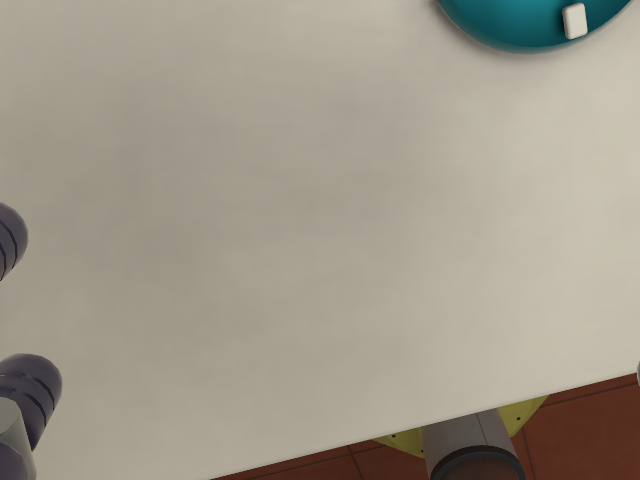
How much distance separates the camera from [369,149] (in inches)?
14.07

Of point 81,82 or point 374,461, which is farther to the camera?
point 374,461

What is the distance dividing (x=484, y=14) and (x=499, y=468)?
2.968ft

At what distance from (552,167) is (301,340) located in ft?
0.681

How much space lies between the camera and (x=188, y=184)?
36.7 cm

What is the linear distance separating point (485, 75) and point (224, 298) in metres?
0.224

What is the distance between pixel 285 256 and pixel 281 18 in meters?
0.151

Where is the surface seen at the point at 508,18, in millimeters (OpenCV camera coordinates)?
(98, -115, 301)

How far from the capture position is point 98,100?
34.3 cm

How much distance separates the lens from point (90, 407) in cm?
45.1

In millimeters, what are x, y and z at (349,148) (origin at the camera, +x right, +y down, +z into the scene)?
(18, -56, 357)

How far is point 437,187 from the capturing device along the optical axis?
0.369 m

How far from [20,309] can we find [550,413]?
55.34 inches

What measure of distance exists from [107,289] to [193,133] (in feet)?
0.432

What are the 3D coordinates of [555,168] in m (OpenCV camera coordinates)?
(0.148, -0.045, 0.363)

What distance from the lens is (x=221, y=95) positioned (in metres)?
0.342

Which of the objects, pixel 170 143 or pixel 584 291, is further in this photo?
pixel 584 291

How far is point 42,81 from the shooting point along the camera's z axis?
0.338 m

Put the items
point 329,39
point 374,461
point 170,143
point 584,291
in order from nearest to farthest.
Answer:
point 329,39, point 170,143, point 584,291, point 374,461

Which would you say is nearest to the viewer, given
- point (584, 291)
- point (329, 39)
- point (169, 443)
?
point (329, 39)

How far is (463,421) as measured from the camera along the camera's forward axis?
42.97 inches

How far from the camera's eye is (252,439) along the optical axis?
467mm

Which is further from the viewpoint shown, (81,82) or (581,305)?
(581,305)
